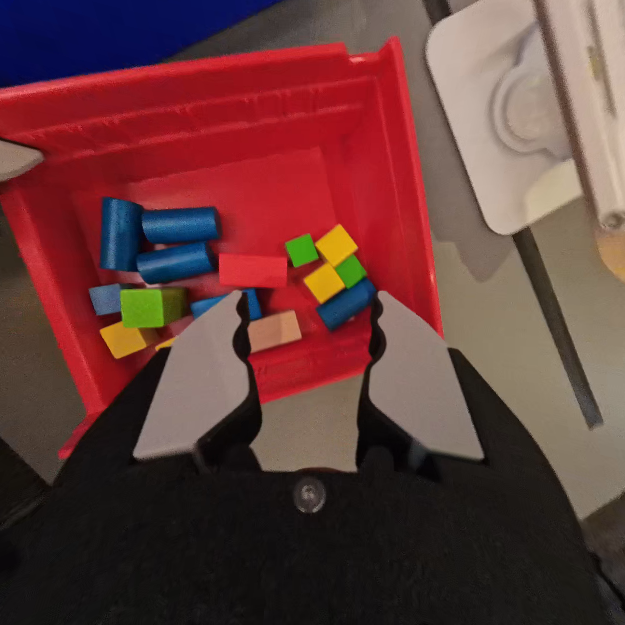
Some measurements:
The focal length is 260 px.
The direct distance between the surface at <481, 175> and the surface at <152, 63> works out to 340 millimetres.
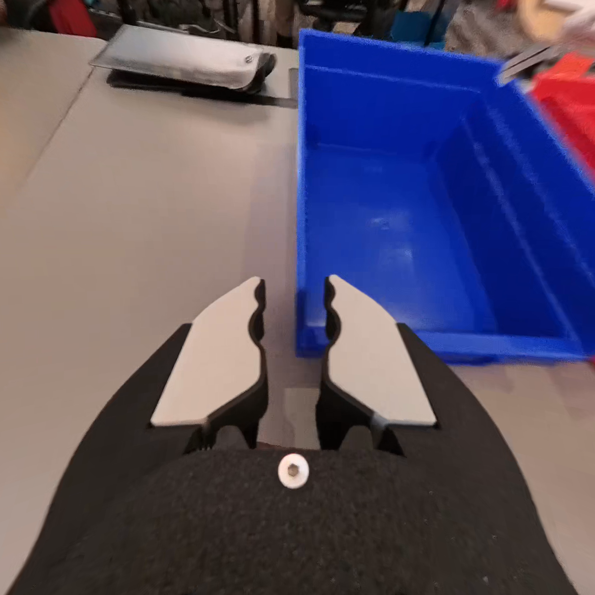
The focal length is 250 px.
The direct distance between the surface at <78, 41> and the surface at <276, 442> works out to 620 millimetres.
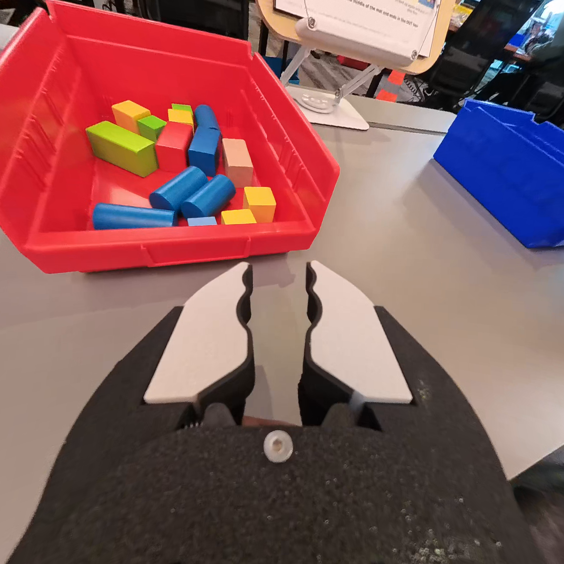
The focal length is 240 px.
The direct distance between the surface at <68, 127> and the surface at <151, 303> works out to 185 millimetres.
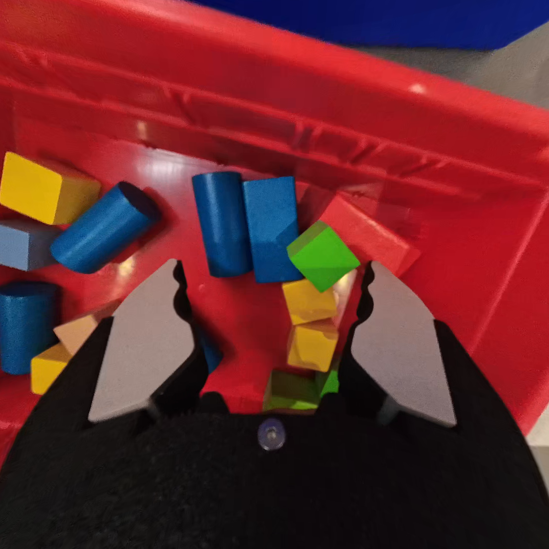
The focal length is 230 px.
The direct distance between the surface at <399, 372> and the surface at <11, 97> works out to 208 millimetres.
